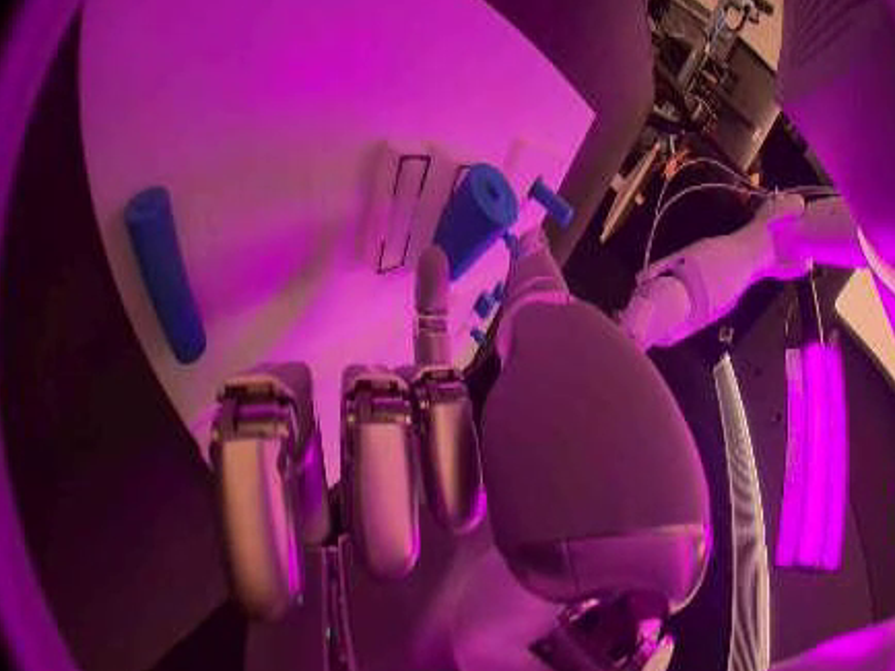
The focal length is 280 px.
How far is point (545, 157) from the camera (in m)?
0.240
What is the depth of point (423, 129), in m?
0.120
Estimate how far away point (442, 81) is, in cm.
10.9
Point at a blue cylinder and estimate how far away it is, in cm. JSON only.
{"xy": [485, 203], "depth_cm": 13.7}
